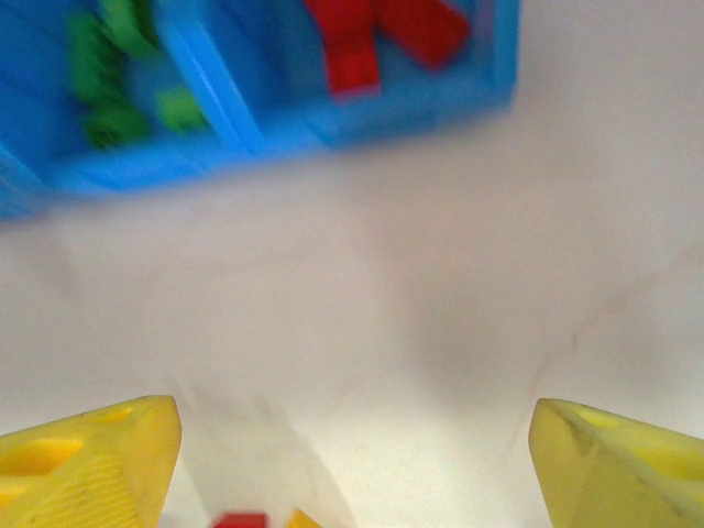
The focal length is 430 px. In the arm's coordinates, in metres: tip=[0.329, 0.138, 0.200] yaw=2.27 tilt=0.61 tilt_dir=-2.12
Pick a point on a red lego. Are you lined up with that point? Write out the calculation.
Red lego: pixel (431, 30)
Where the gripper would land, going straight down: (416, 349)
Error right in the image ≈ 0.012 m
Error up in the image ≈ 0.195 m
Image right, in the arm's axes = (cos(yaw), sin(yaw)) = (cos(2.27), sin(2.27)) = (-0.644, 0.765)
Image up, in the arm's axes = (-sin(yaw), cos(yaw)) = (-0.765, -0.644)
Move = error right · image right + error up · image up = 0.012 · (-0.644, 0.765) + 0.195 · (-0.765, -0.644) = (-0.157, -0.116) m
Target = tip + move = (0.329, 0.138) + (-0.157, -0.116) = (0.172, 0.022) m
Distance to move = √((-0.157)² + (-0.116)²) = 0.195 m
Lined up (within 0.02 m)? 0.195 ≥ 0.02, so no
